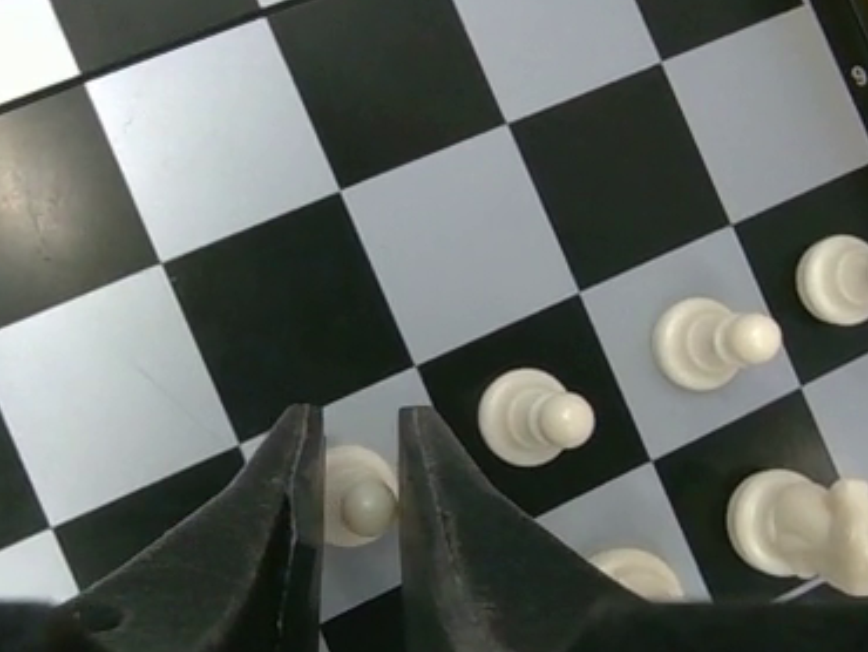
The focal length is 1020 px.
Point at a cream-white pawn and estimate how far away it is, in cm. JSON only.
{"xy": [714, 341], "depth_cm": 16.7}
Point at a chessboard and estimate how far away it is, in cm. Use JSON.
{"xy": [3, 106], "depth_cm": 16.1}
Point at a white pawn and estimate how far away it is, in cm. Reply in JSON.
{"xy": [852, 275], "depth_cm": 17.5}
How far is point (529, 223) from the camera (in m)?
0.17
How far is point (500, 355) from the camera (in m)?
0.17
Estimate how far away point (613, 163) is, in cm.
17.8
